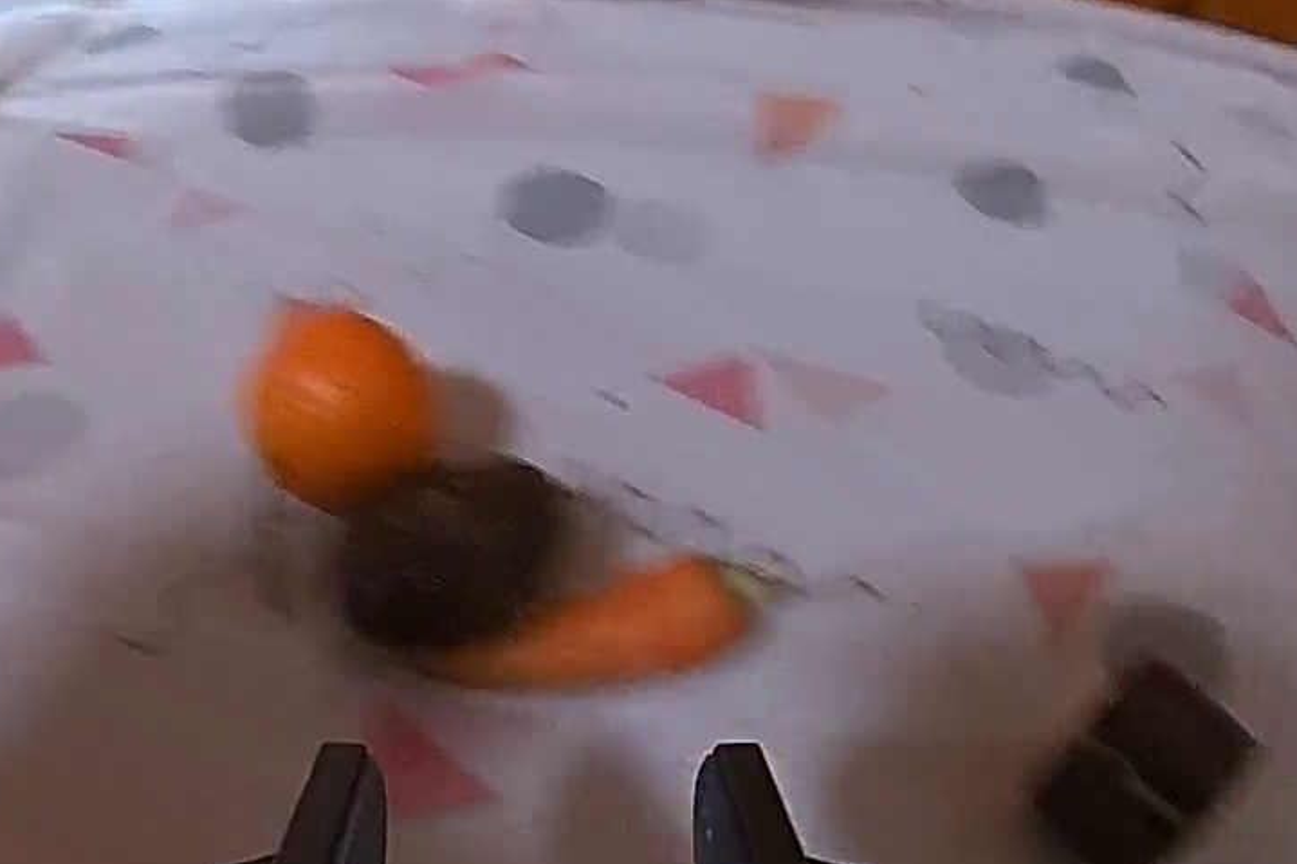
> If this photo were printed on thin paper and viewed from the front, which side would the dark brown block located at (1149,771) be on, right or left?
Right.
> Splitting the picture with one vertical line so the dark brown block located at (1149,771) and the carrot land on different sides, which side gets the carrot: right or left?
Left.
